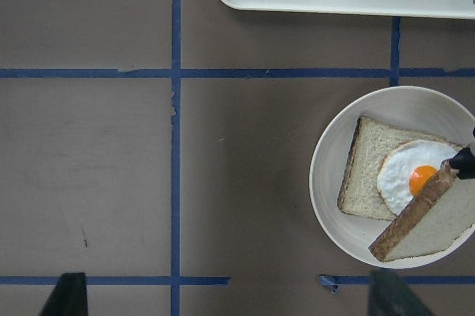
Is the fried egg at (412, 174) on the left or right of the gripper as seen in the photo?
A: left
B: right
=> B
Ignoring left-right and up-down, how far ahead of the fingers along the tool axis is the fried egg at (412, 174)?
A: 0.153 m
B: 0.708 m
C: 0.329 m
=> C
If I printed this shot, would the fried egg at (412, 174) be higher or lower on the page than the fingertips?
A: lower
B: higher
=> B
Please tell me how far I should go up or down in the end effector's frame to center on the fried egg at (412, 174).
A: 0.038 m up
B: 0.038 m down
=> B
